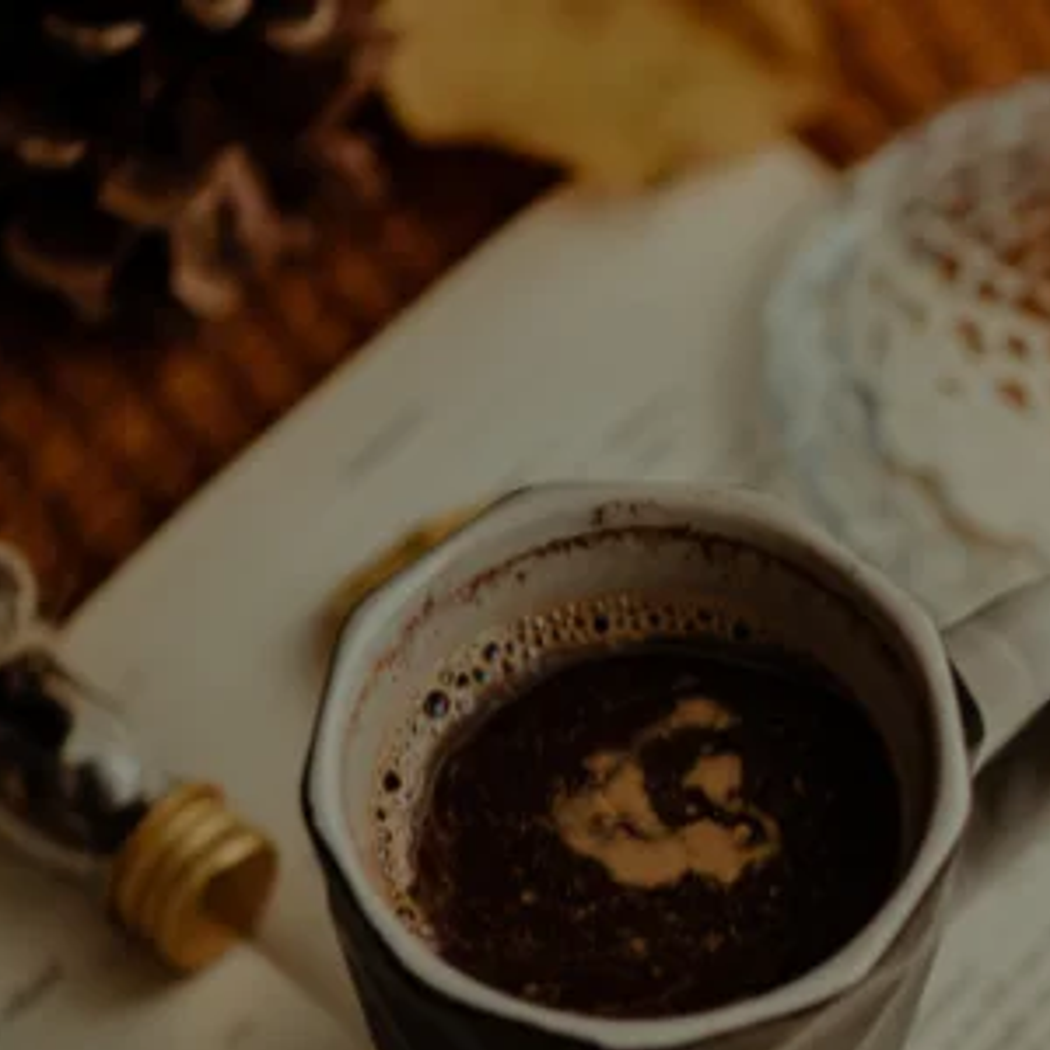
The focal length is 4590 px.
Q: Say the depth of the ceramic mug at (x=789, y=1048).
a. 0.873 meters
b. 1.395 meters
c. 2.230 meters
d. 0.546 meters
A: d
Q: Camera-to-gold bottle cap at (x=194, y=876) range?
a. 0.615 meters
b. 0.916 meters
A: a
Q: Which of the spot at pixel (x=1030, y=446) or the spot at pixel (x=684, y=894) is the shorter distance from the camera?
a. the spot at pixel (x=1030, y=446)
b. the spot at pixel (x=684, y=894)
A: b
Q: Figure out the depth difference between the spot at pixel (x=474, y=449) and the closer spot at pixel (x=985, y=649)
a. 0.219 meters
b. 0.111 meters
c. 0.057 meters
A: b
Q: Please compute the straight-line distance between the spot at pixel (x=474, y=449) and the gold bottle cap at (x=194, y=876).
a. 0.091 meters
b. 0.064 meters
A: a
